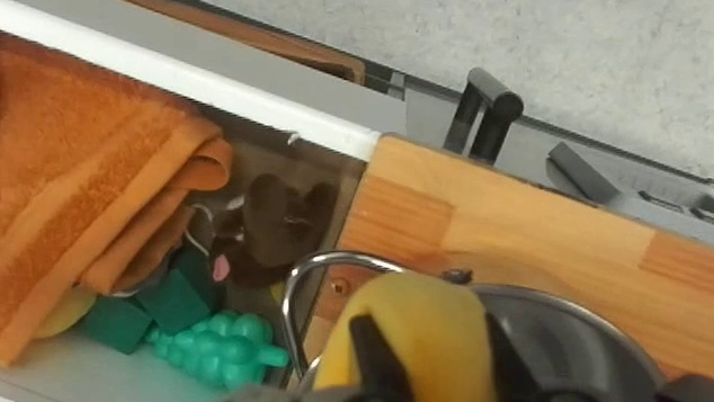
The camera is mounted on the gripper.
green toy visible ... true
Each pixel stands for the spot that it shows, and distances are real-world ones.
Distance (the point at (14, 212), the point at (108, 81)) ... 7.6 centimetres
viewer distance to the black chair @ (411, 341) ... black chair not found
